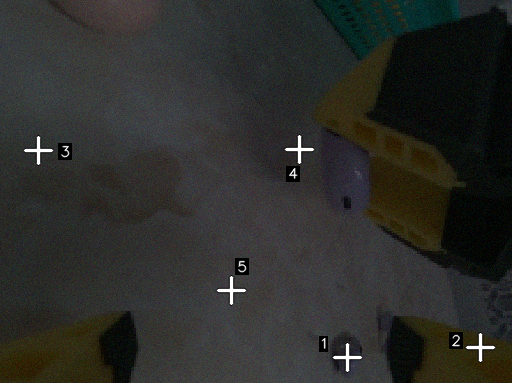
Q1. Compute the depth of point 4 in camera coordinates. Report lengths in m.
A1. 0.24 m

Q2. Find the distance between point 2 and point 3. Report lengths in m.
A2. 0.12 m

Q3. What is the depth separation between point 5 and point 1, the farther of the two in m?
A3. 0.06 m

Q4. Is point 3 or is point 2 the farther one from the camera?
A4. point 3

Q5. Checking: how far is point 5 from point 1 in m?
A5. 0.10 m

